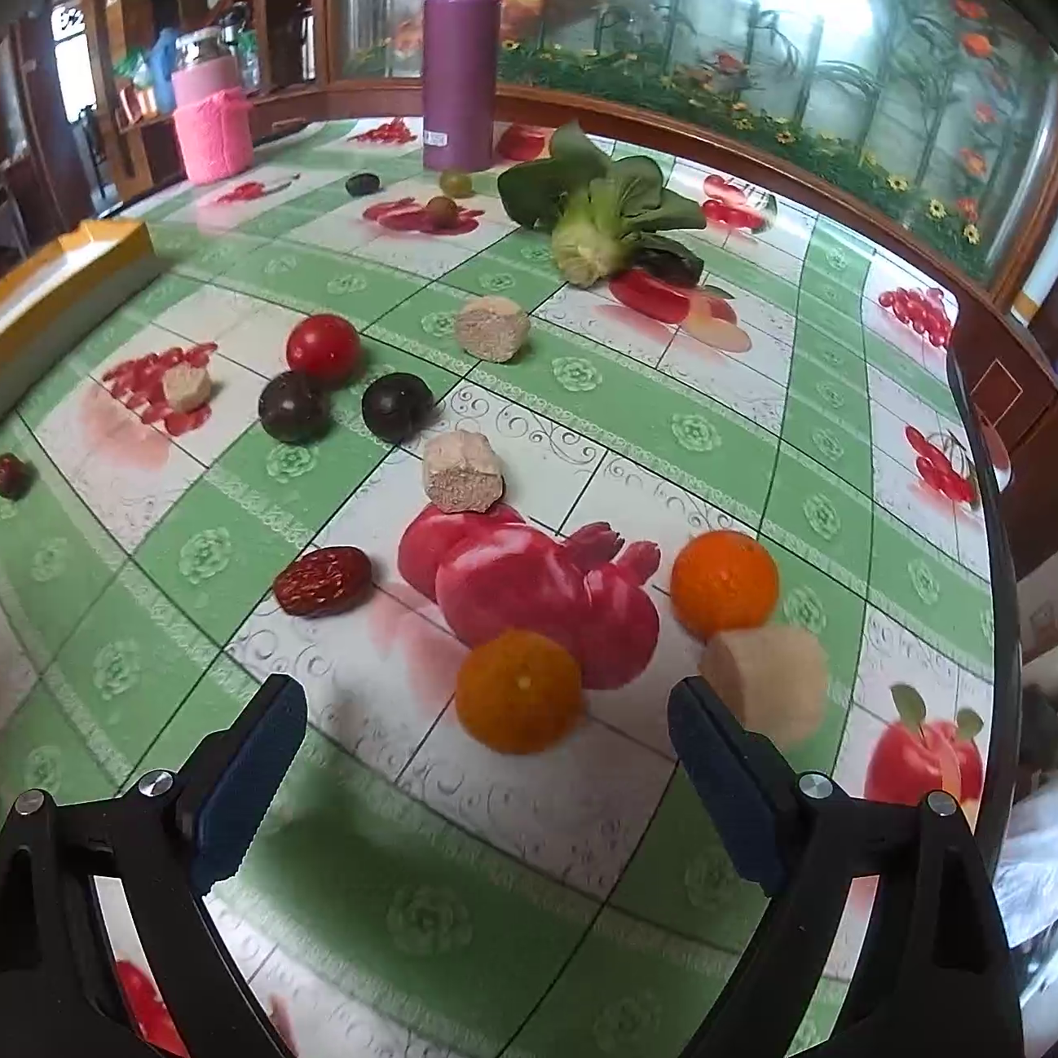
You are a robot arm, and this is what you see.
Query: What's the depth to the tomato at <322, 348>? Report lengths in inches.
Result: 7 inches.
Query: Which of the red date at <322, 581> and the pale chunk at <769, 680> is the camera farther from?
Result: The red date.
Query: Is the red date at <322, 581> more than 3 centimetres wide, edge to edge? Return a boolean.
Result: False
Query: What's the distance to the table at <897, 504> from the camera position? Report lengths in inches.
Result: 7 inches.
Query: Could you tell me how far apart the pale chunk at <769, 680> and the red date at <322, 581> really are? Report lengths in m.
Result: 0.12 metres.
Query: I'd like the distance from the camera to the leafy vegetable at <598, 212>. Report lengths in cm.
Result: 23 centimetres.
